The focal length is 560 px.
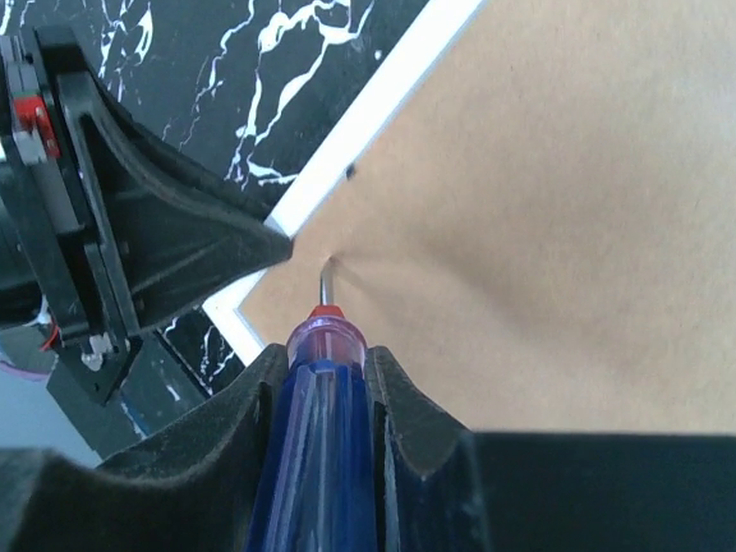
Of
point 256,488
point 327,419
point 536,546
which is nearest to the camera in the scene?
point 536,546

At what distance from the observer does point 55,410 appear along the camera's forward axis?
0.41 meters

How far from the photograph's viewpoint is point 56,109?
0.16 m

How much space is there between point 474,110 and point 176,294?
0.467 feet

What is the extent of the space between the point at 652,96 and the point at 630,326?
78 mm

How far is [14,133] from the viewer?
6.06 inches

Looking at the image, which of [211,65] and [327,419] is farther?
[211,65]

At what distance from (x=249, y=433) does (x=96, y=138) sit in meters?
0.13

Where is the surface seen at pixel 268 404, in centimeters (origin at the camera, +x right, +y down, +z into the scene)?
(-1.9, 2.5, 10.8)

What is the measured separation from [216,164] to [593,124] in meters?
0.19

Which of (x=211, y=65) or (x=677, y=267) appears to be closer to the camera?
(x=677, y=267)

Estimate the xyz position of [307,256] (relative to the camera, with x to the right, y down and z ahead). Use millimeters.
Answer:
(-29, -9, 263)

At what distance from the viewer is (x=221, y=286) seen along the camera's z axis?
24.5 centimetres

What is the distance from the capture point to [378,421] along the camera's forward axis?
9.8 centimetres

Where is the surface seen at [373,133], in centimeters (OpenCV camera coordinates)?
(0.2, -5.9, 23.4)

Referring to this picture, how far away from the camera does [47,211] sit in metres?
0.18

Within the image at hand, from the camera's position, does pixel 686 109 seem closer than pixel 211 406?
No

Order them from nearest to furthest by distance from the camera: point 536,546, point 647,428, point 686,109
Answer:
point 536,546, point 686,109, point 647,428

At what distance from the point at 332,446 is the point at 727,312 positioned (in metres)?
0.15

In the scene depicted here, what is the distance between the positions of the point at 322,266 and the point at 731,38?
17.2 centimetres

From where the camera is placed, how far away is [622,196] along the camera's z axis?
194mm

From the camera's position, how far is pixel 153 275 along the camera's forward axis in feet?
0.71

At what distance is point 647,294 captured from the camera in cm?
19.5
